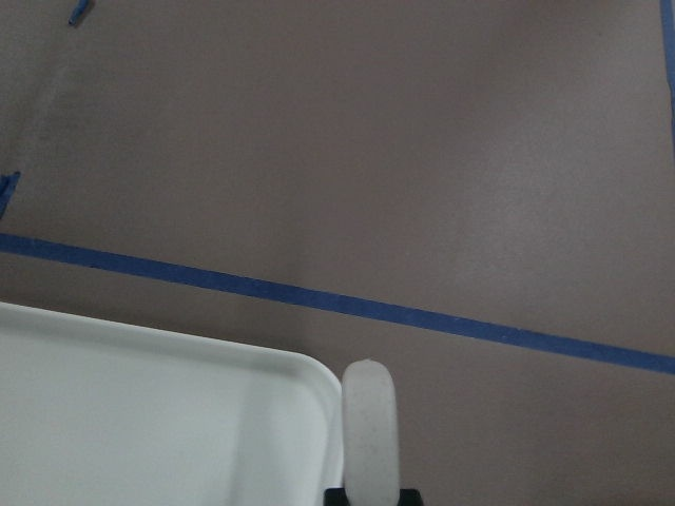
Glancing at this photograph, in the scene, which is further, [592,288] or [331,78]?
[331,78]

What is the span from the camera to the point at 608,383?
0.265 meters

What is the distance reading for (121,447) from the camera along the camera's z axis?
0.232 meters

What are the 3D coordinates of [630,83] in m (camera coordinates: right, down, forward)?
(0.199, -0.118, 0.333)

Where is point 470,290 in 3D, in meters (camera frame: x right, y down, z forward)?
(0.074, 0.019, 0.275)

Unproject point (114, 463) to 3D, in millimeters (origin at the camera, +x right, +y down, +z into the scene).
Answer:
(-105, 97, 229)

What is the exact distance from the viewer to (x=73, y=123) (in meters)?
0.284

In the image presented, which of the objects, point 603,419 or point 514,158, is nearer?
point 603,419

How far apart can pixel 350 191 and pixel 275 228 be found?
0.049 meters

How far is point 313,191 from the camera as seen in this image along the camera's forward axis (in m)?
0.285

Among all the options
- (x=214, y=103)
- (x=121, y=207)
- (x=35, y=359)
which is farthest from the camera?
(x=214, y=103)

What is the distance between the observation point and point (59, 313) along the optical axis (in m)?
0.245

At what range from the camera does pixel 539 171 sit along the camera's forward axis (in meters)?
0.304

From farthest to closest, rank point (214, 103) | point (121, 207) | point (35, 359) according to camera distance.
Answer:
point (214, 103) > point (121, 207) > point (35, 359)

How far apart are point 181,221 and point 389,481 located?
0.188m

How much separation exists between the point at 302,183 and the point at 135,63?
12.9cm

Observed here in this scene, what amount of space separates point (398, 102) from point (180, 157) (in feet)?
0.450

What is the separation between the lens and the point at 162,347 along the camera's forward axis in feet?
0.808

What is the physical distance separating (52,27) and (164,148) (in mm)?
111

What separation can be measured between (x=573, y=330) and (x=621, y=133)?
14.1 cm

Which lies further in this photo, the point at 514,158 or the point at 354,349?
the point at 514,158

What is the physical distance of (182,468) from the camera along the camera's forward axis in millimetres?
231

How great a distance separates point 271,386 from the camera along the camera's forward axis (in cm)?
24.6
